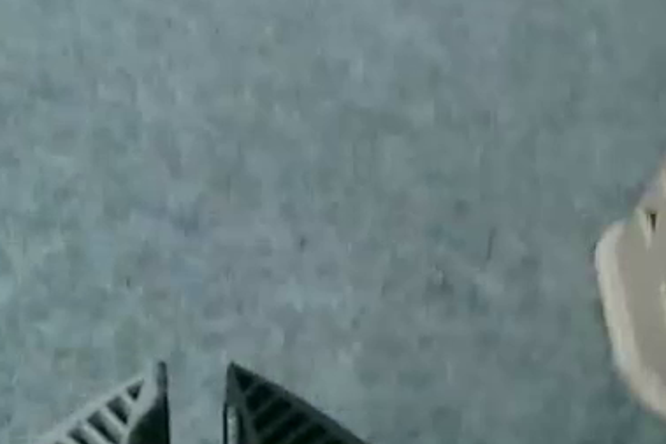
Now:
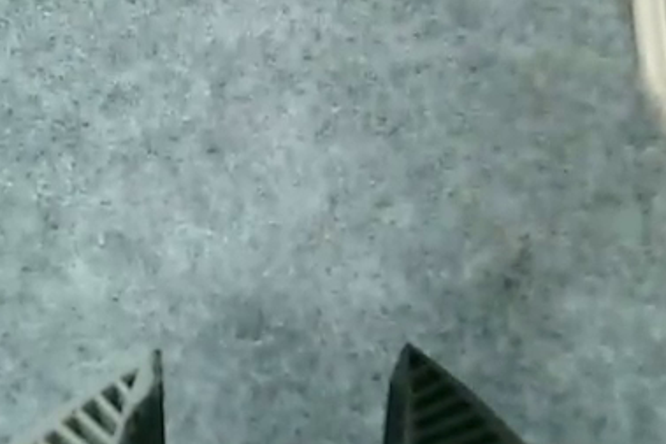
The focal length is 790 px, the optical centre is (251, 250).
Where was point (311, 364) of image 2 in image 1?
out of view
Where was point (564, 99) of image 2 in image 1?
[554, 368]
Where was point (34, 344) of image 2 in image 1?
out of view
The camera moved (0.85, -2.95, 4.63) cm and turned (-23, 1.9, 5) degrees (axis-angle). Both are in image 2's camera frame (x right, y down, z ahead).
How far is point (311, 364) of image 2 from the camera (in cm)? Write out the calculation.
In image 1: out of view, so can't triangulate
Depth ≈ 14.8 cm
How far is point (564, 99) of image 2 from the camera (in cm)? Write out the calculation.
In image 1: (554, 368)
Lens distortion: small
Corrected for the turn = (554, 368) rotated by (23, -1.9, -5) degrees = (527, 20)
Disparity in y = 20 - 99 = -79 px
Pixels from centre = 20 - 250 = -230 px
Depth = (focal length * move down - pixels from centre * move ahead) / disparity = (790 * (-2.95) - (-230) * 4.63) / (-79) = (-2330.5 - (-1064.9)) / (-79) = -1265.6 / (-79) = 16.0 cm
